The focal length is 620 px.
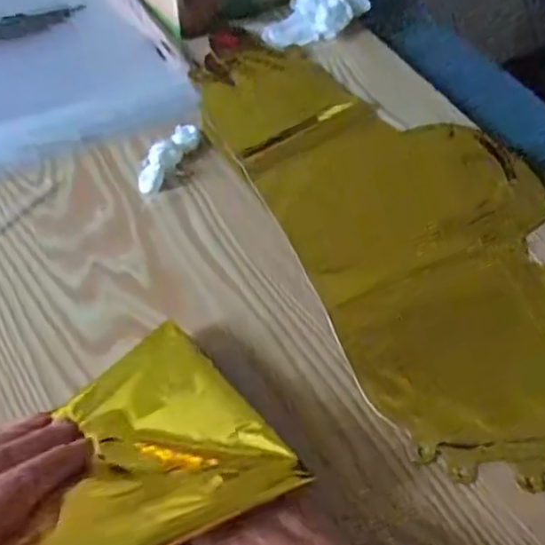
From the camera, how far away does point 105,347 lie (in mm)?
375

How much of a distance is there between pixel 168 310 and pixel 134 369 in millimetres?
47

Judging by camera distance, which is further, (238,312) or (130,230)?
(130,230)

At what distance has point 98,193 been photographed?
0.448 m

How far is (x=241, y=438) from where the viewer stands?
0.310 meters

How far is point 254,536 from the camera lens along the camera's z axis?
269mm

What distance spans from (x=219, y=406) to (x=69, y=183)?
0.217m

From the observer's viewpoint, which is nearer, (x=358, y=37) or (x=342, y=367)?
(x=342, y=367)

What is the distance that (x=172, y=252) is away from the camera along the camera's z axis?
0.419m

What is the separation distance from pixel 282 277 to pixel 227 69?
0.216 m

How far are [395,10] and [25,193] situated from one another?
14.12 inches

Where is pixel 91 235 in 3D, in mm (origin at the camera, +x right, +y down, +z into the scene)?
(-121, -25, 427)

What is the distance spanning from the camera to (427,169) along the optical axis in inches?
18.46

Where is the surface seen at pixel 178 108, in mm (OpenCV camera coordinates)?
(-74, -131, 504)

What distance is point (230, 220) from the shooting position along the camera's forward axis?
443 millimetres

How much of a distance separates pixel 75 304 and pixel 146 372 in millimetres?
76

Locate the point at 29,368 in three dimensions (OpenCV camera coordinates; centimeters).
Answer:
(-14.1, 5.6, 36.8)

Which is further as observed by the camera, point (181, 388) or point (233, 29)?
point (233, 29)

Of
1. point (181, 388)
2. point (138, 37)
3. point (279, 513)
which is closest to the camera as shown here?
point (279, 513)

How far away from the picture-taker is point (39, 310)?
0.394 metres

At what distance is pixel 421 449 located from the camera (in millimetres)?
345

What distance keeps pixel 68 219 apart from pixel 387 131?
251mm

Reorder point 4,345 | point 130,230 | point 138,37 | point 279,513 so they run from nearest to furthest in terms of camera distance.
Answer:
point 279,513 → point 4,345 → point 130,230 → point 138,37
